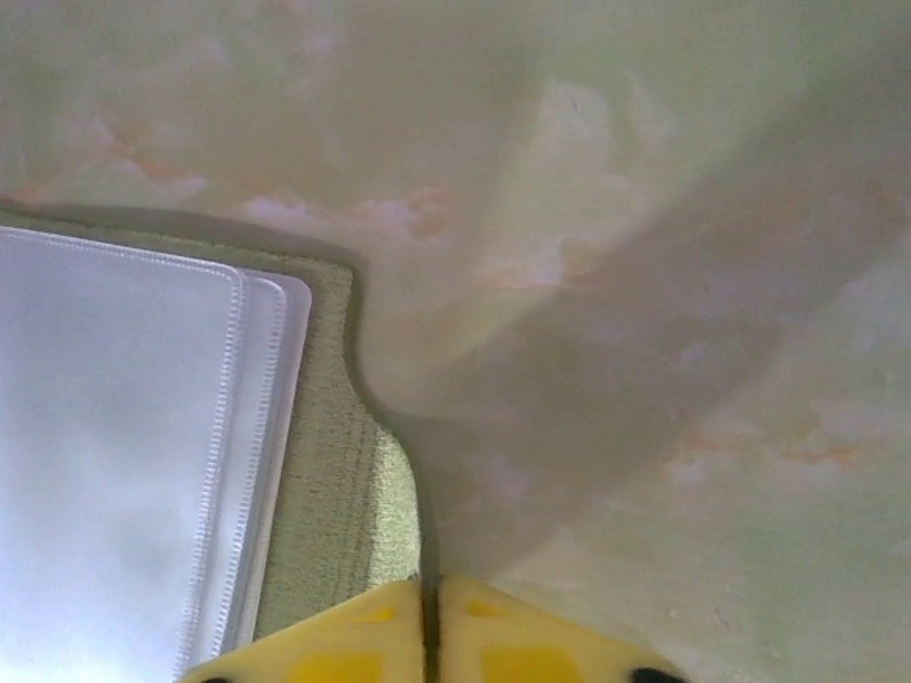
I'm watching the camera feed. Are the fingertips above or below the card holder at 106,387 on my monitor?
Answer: Below
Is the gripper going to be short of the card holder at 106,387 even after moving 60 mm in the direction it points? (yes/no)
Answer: No
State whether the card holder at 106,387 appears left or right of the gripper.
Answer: left
